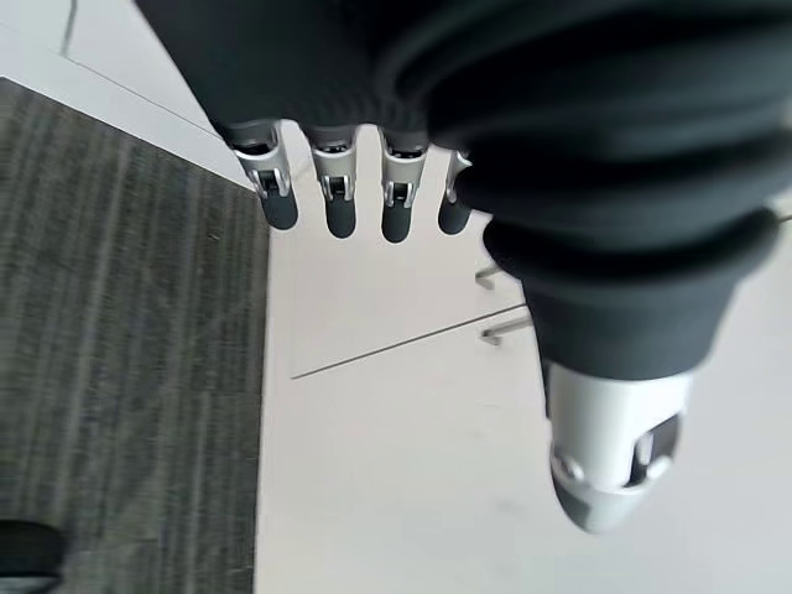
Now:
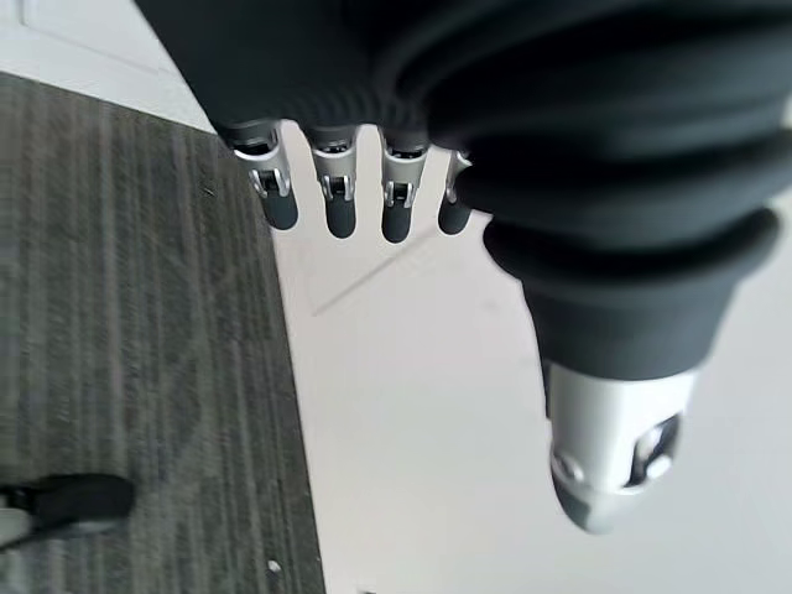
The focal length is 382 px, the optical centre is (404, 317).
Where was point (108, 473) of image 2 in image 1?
[42, 523]
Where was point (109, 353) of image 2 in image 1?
[72, 391]
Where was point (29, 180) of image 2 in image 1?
[32, 202]
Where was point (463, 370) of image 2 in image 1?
[435, 480]
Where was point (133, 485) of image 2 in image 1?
[65, 540]
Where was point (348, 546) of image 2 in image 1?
out of view
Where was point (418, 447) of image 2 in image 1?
[376, 549]
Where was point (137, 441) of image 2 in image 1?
[81, 490]
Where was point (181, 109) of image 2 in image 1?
[202, 153]
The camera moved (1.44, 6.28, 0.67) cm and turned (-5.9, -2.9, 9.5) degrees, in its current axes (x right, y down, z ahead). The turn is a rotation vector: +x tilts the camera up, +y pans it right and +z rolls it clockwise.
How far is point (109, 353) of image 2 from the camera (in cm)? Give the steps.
In image 1: (72, 391)
Lens distortion: small
With the camera's turn undone = (72, 391) rotated by (5.9, 2.9, -9.5) degrees = (123, 398)
Shift in y = 398 - 353 = 45 px
Pixels from centre = 398 - 317 = 81 px
Depth = (focal length · move down - pixels from centre · move ahead) / shift = (382 · 6.28 - 81 · 0.67) / 45 = (2398.96 - 54.27) / 45 = 2344.69 / 45 = 52.1 cm
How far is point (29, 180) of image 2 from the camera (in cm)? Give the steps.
In image 1: (32, 202)
Lens distortion: small
With the camera's turn undone = (32, 202) rotated by (5.9, 2.9, -9.5) degrees = (42, 226)
Shift in y = 226 - 180 = 46 px
Pixels from centre = 226 - 317 = -91 px
Depth = (focal length · move down - pixels from centre · move ahead) / shift = (382 · 6.28 - (-91) · 0.67) / 46 = (2398.96 - (-60.97)) / 46 = 2459.93 / 46 = 53.5 cm
